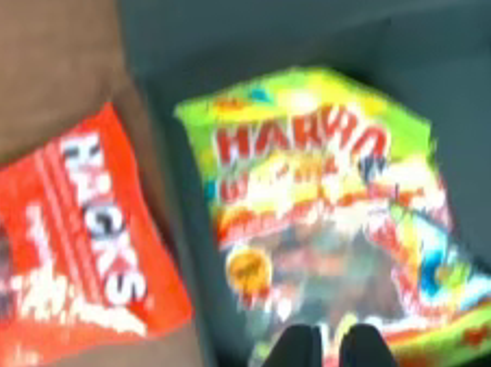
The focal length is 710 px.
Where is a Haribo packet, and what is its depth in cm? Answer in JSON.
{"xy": [344, 255], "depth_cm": 34.7}
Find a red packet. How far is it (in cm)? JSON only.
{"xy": [9, 276], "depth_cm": 32.0}
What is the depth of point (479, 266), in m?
0.37
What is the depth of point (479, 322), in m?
0.34
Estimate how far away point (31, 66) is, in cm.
38.8
